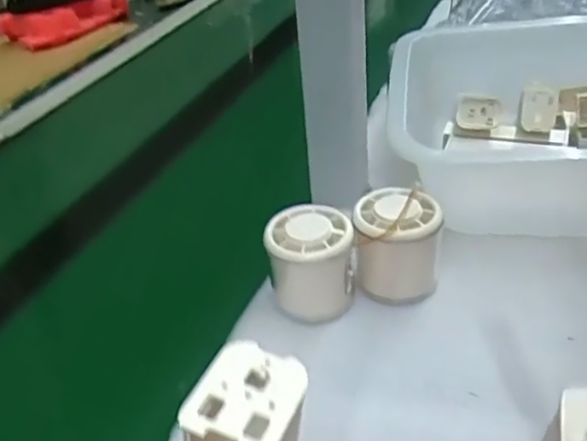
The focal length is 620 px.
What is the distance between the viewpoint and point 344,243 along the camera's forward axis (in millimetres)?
397

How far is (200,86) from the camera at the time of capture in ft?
3.896

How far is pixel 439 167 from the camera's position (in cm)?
41.6

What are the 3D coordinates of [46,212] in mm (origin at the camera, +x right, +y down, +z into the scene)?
(-308, -10, 766)

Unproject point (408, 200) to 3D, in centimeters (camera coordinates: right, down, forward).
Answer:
(7.5, -1.3, 41.2)

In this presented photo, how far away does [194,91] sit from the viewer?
117.3cm

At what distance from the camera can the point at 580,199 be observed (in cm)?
42.2

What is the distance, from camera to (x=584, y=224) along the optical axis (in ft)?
1.471

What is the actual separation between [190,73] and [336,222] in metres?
0.831

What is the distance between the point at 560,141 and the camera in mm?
531

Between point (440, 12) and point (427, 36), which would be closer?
point (427, 36)

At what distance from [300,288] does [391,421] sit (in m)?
0.105

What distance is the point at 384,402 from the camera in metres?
0.360

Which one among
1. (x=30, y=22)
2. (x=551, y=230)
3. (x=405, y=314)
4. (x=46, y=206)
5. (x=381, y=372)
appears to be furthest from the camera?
(x=30, y=22)

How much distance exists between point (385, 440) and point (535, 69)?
17.79 inches

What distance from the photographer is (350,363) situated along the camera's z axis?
386 millimetres

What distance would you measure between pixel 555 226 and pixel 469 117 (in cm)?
12.2

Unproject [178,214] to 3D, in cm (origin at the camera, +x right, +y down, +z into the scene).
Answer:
(-16.4, -0.9, 88.5)

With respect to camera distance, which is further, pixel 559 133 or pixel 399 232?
pixel 559 133

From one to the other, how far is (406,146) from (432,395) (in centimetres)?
16.6

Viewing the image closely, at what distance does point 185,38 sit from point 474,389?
90.7 cm

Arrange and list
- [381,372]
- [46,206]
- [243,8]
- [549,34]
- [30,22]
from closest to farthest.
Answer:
[381,372] → [549,34] → [46,206] → [30,22] → [243,8]

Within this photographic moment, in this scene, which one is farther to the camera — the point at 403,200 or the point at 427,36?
the point at 427,36
